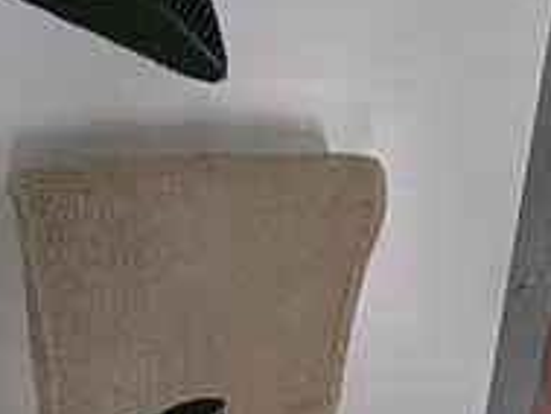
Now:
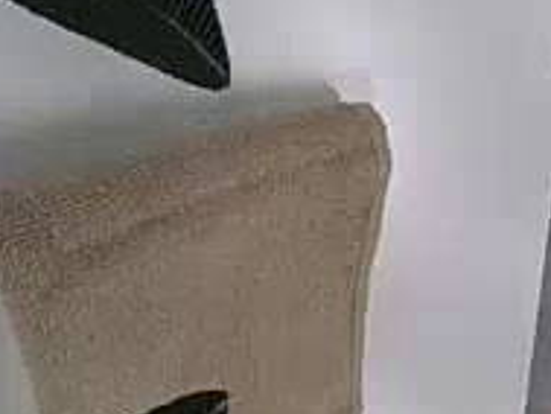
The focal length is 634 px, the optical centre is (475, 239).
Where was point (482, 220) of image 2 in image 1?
[432, 353]
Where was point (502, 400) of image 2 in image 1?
out of view
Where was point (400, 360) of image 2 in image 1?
out of view
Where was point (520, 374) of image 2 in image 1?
out of view
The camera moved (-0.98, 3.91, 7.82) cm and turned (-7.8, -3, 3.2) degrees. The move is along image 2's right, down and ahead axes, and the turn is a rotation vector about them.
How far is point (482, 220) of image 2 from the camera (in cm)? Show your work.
Same point in image 1: (432, 353)
Lens distortion: small
Corrected for the turn = (432, 353) rotated by (7.8, 3, -3.2) degrees = (470, 267)
Parallax in y = 267 - 220 = 47 px
Pixels from centre = 267 - 239 = 28 px
Depth = (focal length × move down - pixels from centre × move ahead) / parallax = (634 × 3.91 - 28 × 7.82) / 47 = (2478.94 - 218.96) / 47 = 2259.98 / 47 = 48.1 cm
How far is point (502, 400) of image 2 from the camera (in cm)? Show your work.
Same point in image 1: out of view, so can't triangulate
Depth by eye ≈ 63.5 cm
